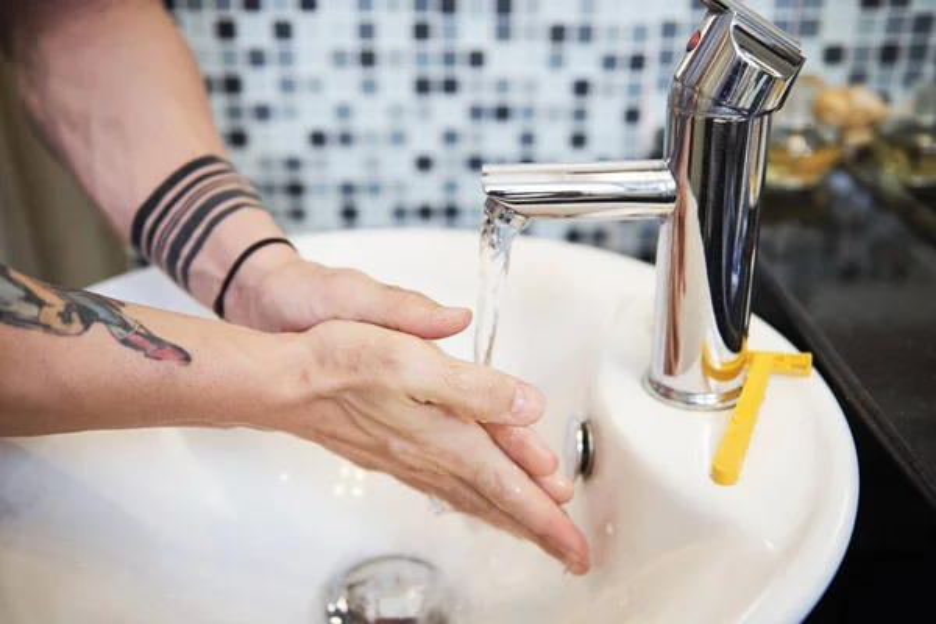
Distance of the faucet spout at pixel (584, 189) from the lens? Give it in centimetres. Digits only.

70.4

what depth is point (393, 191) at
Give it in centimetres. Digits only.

104.9

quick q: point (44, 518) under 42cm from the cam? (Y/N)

N.

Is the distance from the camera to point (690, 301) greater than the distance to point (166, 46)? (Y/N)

N.

